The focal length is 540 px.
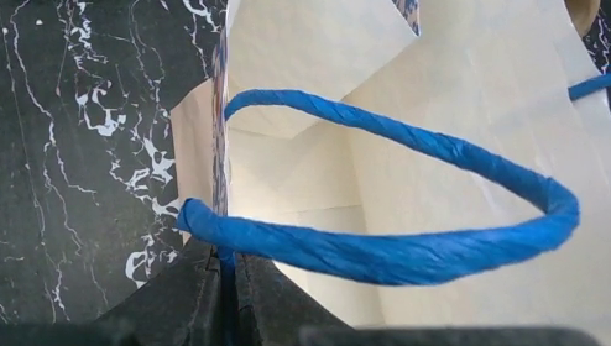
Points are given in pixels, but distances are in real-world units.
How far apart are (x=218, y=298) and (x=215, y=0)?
40.0cm

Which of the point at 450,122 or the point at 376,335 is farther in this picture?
the point at 450,122

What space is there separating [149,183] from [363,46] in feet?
0.81

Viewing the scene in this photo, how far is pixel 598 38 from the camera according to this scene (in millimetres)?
573

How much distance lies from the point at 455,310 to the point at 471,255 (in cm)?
20.0

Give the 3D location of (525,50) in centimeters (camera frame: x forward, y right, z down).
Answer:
(20.0, 7.7, -4.4)

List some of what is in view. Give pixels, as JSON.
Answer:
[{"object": "blue handle", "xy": [390, 246]}]

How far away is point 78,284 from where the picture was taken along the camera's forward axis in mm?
368

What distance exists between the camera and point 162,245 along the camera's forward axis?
0.39 metres

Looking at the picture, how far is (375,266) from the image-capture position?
0.08m

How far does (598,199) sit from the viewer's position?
187 millimetres

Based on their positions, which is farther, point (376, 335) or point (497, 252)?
point (497, 252)

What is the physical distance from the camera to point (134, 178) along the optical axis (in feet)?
1.30

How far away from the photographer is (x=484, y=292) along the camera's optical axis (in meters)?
0.25

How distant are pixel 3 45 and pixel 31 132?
0.08m

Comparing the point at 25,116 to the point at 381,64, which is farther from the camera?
the point at 25,116

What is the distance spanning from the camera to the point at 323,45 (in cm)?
20.5

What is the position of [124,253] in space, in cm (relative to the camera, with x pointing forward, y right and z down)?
(38.3, -13.4, 6.0)
